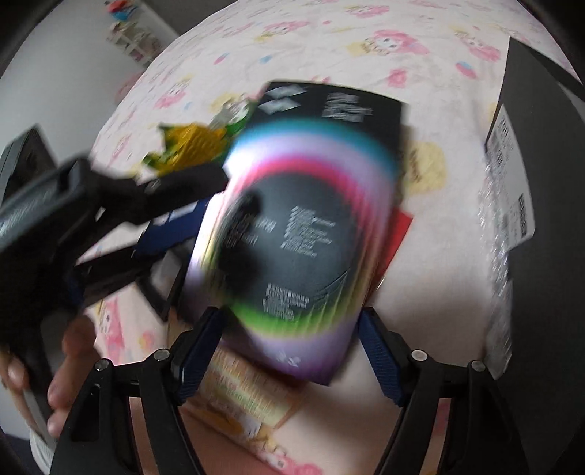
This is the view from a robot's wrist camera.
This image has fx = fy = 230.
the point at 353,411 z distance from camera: 10 cm
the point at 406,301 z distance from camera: 10 cm
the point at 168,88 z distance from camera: 31 cm
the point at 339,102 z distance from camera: 11 cm
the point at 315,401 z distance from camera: 11 cm
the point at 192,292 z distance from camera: 12 cm
